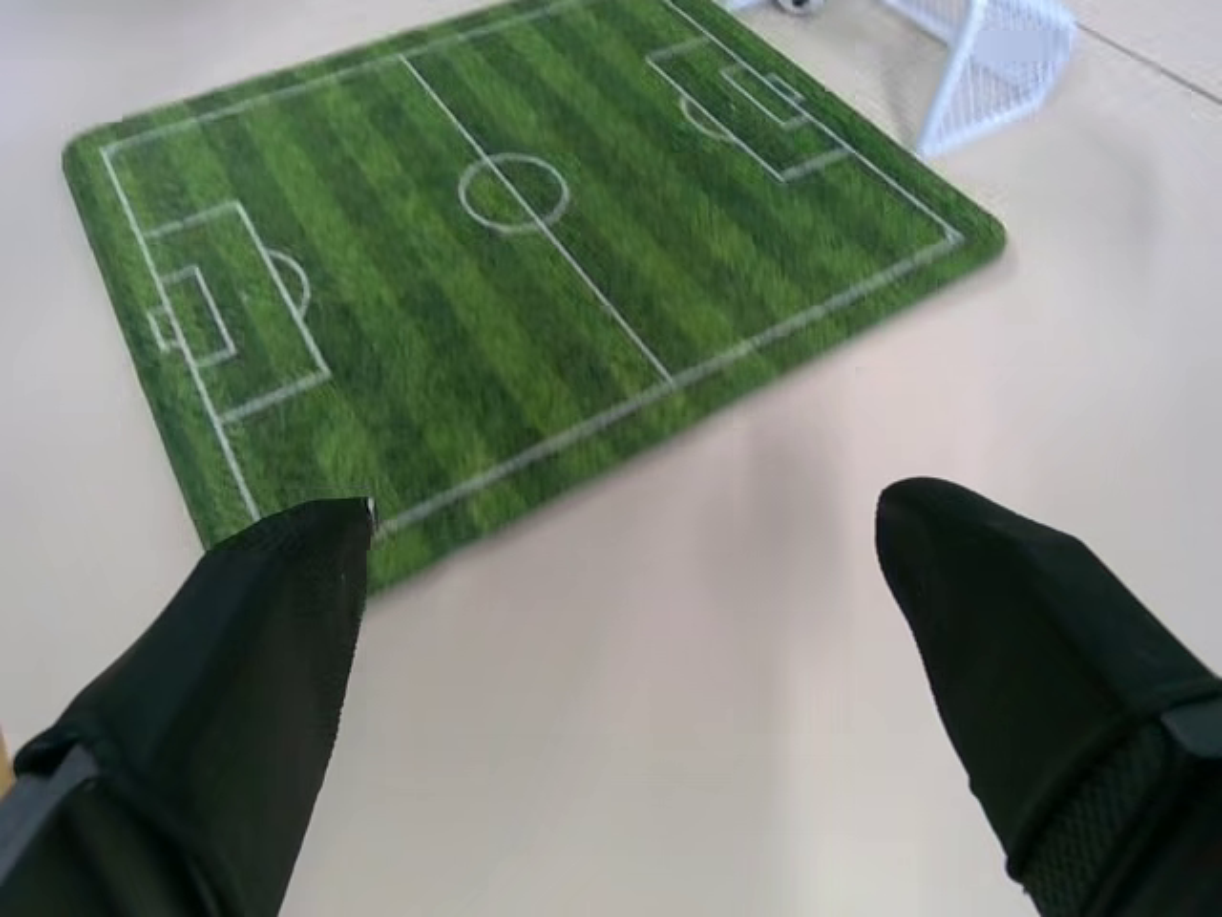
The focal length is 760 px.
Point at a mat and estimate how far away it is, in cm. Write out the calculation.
Location: (499, 249)
Opposite edges: (146, 393), (873, 125)
Size in pixels = √((873 - 146)² + (393 - 125)²) = 775 px
Real size ≈ 22.2 cm
Distance from the camera = focal length · real size / size in pixels = 760 · 22.2 / 775 = 21.8 cm
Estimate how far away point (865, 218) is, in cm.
21.4
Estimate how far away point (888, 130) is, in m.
0.237
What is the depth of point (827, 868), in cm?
12.8
